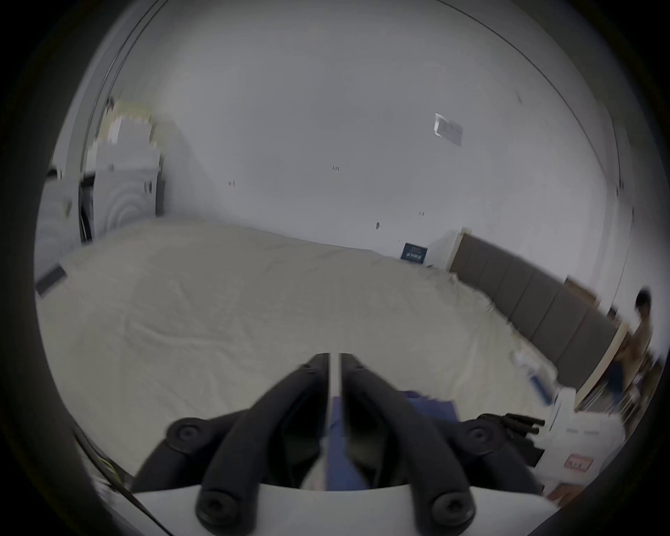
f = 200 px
(1) The spot at pixel (x=424, y=321) is how far from the camera?
a. 134.4 centimeters
b. 58.4 centimeters
c. 88.6 centimeters
Solution: b.
(2) Need depth of the spot at pixel (x=342, y=185) from the camera.
a. 112.4 centimeters
b. 210.3 centimeters
Solution: a.
(3) Q: distance between the spot at pixel (x=424, y=321) and the spot at pixel (x=430, y=344)?
a. 18.4 centimeters
b. 11.3 centimeters
Solution: b.
(4) the depth at the spot at pixel (x=434, y=395)?
a. 65.6 centimeters
b. 46.4 centimeters
c. 32.8 centimeters
d. 92.8 centimeters
Solution: c.
(5) Could you estimate how far the spot at pixel (x=284, y=252) is from the camera?
a. 39.4 centimeters
b. 85.8 centimeters
c. 18.1 centimeters
d. 8.3 centimeters
Solution: b.
(6) camera to the spot at pixel (x=361, y=312) distance pls
a. 199.6 centimeters
b. 105.7 centimeters
c. 56.0 centimeters
Solution: c.
